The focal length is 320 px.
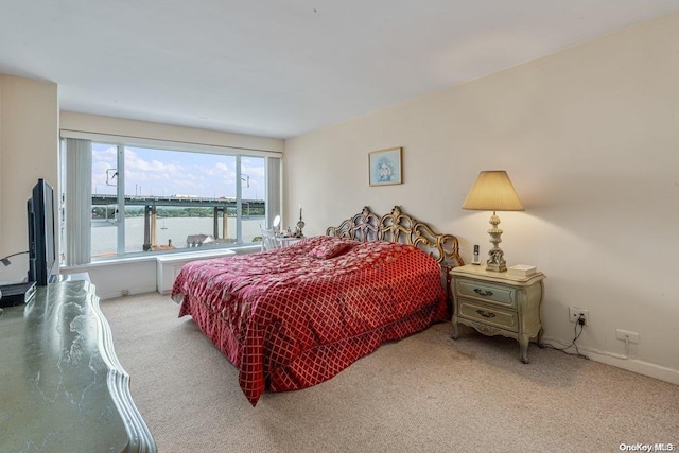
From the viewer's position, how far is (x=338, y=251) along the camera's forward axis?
3.47 metres

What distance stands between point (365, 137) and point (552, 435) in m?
3.47

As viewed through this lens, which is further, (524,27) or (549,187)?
(549,187)

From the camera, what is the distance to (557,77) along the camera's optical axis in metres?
2.52

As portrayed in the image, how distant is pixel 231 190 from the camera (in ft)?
17.9

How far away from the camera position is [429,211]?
3.47 metres

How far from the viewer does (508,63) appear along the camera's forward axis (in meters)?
2.71

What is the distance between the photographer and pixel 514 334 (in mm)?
2414

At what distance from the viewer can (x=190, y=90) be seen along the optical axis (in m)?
3.26

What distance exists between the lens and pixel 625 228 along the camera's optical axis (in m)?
2.26

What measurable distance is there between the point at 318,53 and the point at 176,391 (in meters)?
2.66

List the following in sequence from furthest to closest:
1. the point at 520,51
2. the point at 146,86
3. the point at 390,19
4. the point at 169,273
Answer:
1. the point at 169,273
2. the point at 146,86
3. the point at 520,51
4. the point at 390,19

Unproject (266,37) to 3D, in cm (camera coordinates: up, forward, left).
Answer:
(136, 227, 52)

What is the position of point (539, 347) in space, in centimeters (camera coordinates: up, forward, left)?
(-101, 263, -167)

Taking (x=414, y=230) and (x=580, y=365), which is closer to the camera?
(x=580, y=365)

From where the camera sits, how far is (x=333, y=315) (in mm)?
2301

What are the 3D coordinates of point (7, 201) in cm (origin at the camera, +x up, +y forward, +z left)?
(24, 292, 306)

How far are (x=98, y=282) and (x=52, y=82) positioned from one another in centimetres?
237

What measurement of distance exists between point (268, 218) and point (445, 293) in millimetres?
3520

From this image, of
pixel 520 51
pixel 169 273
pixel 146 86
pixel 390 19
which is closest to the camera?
pixel 390 19

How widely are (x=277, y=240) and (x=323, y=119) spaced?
1880 millimetres

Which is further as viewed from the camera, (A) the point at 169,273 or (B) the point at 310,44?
(A) the point at 169,273

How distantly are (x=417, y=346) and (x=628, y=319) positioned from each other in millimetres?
1513
